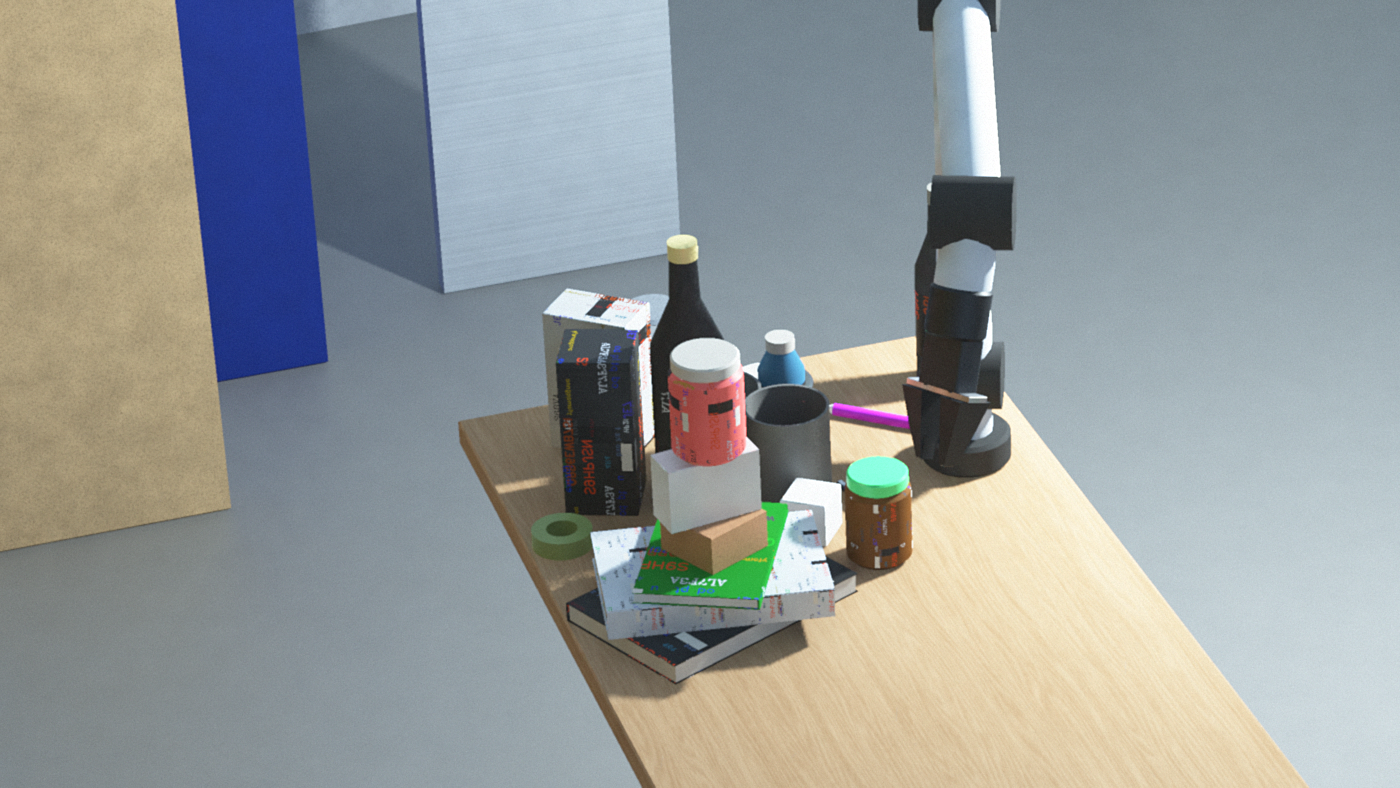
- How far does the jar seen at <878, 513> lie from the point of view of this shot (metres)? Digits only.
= 4.31
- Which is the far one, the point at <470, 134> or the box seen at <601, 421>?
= point at <470, 134>
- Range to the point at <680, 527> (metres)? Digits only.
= 4.22
